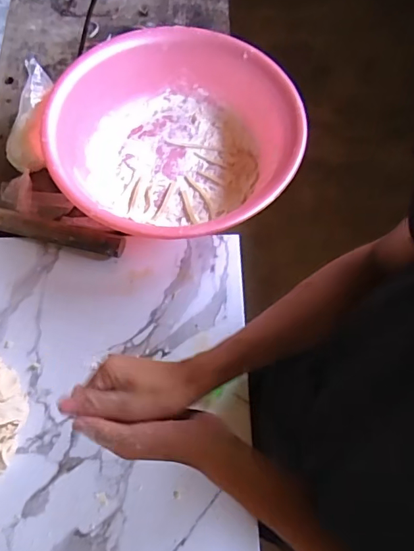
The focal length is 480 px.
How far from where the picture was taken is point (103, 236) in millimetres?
752

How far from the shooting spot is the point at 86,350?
71.5cm

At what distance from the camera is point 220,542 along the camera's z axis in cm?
62.2

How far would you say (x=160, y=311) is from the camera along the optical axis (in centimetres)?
74.4

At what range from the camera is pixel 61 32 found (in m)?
1.018

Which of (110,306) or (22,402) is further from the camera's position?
(110,306)

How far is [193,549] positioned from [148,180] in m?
0.580

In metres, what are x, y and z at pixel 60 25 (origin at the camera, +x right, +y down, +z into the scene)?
(-0.317, -0.544, 1.020)

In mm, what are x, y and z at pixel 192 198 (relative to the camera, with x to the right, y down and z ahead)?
(-26, -136, 841)

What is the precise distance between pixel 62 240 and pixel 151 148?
0.858 ft

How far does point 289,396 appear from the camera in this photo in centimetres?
52.5

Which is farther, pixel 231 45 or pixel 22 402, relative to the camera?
pixel 231 45

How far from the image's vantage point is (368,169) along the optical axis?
2.033 meters

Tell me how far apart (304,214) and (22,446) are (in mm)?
1554

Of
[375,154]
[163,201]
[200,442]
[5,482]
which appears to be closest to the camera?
[200,442]

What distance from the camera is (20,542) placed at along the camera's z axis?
612mm

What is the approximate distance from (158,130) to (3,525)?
0.693m

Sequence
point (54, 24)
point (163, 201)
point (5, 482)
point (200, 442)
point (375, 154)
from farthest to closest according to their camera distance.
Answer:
point (375, 154), point (54, 24), point (163, 201), point (5, 482), point (200, 442)

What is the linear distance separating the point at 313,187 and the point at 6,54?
1.332 m

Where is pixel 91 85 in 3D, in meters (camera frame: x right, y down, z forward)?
(-0.211, -0.346, 0.859)

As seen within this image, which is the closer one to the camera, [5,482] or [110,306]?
[5,482]

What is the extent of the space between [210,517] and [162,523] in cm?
6.4

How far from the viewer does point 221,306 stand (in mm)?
745
